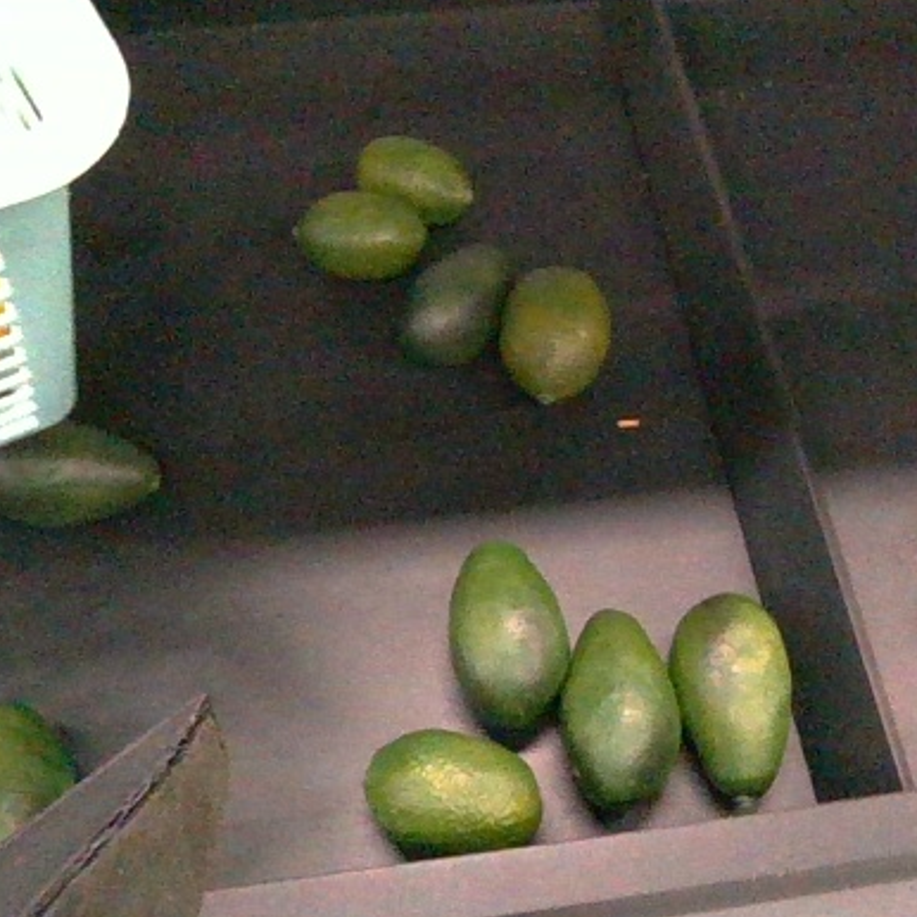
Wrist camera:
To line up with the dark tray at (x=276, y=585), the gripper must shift left.
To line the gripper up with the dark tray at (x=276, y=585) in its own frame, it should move 0.130m to the left and 0.201m down.
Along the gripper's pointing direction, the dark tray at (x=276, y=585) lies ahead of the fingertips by 0.314m.
